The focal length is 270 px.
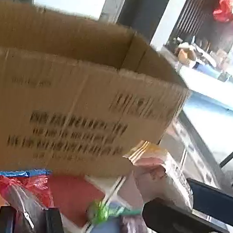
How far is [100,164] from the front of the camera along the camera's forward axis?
1.028 ft

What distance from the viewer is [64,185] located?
298 mm

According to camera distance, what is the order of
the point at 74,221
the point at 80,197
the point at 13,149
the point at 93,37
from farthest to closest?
the point at 93,37 → the point at 80,197 → the point at 74,221 → the point at 13,149

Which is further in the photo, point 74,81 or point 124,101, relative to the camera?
point 124,101

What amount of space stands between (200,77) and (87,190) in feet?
7.833

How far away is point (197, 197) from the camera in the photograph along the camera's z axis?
0.556 ft

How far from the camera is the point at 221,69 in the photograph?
2625mm

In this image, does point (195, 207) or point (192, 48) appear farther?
point (192, 48)

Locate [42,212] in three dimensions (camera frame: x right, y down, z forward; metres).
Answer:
(-0.030, 0.040, 0.103)

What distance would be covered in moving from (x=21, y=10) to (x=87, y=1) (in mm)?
1205

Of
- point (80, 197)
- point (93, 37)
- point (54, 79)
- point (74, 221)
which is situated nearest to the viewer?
point (54, 79)

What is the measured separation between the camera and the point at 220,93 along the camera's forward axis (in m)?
2.756

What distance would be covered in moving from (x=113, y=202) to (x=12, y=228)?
0.775ft

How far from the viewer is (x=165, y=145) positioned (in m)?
0.469

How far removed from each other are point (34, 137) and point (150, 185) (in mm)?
142

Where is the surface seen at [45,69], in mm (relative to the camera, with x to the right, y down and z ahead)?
(-54, -37, 201)

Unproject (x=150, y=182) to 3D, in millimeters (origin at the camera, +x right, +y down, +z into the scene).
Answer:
(20, 35, 144)

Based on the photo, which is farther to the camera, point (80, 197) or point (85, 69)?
point (80, 197)

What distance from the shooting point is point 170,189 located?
14.3 centimetres

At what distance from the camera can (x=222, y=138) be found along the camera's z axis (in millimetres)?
2544

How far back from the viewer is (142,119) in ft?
0.918

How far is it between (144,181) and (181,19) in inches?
104.75

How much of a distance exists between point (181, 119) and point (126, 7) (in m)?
3.243
